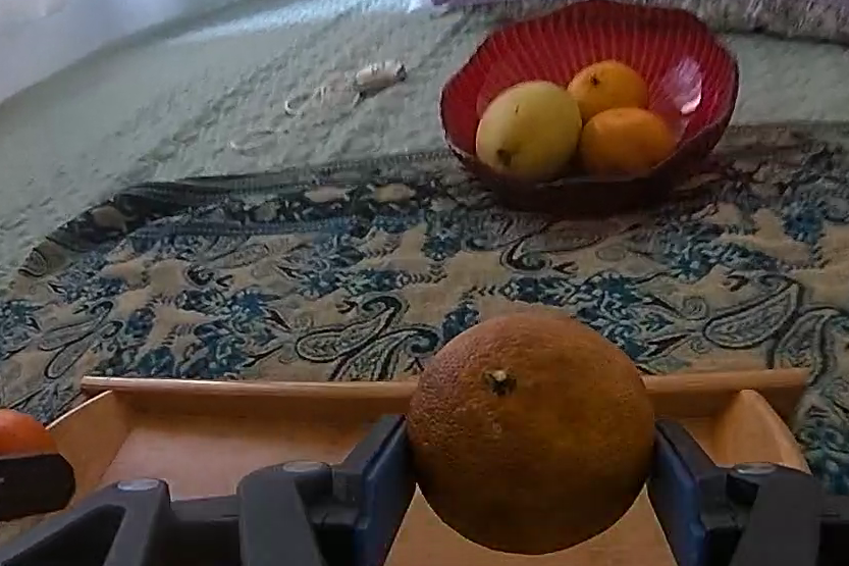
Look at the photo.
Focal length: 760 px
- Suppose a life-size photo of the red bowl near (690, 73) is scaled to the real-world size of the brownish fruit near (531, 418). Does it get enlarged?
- No.
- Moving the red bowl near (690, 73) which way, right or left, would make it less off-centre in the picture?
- Left.
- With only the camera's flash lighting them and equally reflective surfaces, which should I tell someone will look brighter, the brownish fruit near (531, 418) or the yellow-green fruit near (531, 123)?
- The brownish fruit.
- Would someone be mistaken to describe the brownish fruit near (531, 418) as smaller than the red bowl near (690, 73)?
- No.
